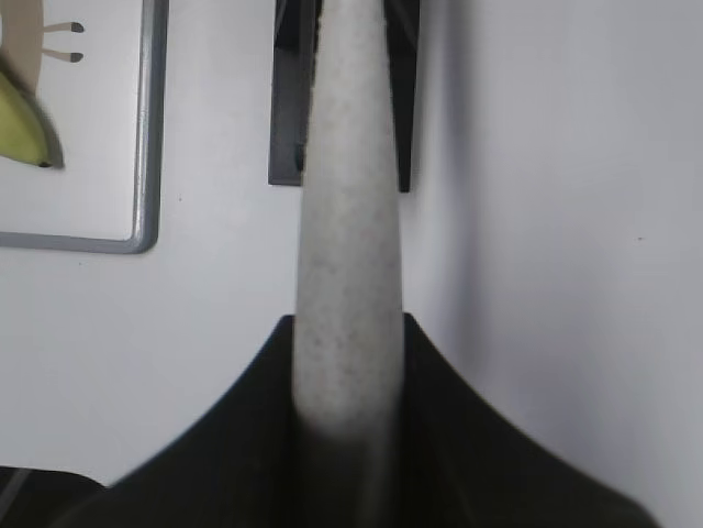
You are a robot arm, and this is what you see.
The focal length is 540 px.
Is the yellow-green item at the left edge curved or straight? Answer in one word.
Curved
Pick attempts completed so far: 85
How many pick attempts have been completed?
85 pick attempts
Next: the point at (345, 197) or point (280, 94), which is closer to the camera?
The point at (345, 197).
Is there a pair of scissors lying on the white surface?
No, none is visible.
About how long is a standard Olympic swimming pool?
50 metres
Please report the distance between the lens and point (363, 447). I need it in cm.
8.3 centimetres.
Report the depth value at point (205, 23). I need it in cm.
29.5 centimetres.
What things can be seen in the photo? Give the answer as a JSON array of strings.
["long pale grey object", "black object behind it", "grey-edged board or tray with a picture on it", "yellow-green banana-like object", "white surface", "dark gripper fingers"]
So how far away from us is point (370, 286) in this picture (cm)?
8.5 centimetres.
